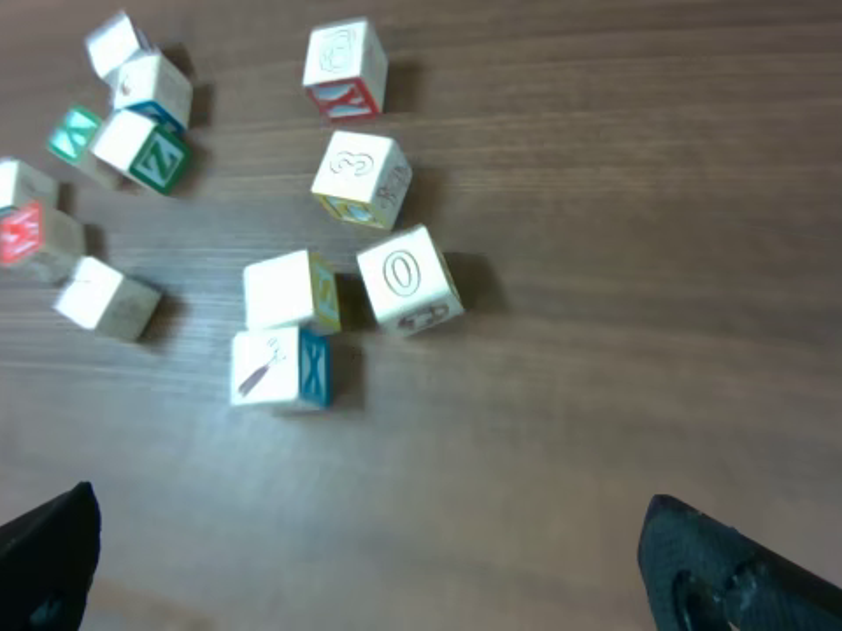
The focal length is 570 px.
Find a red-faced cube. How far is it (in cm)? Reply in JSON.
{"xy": [42, 244], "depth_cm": 30.8}
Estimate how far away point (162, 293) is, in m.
0.301
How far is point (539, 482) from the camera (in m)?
0.210
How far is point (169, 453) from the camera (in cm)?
27.1
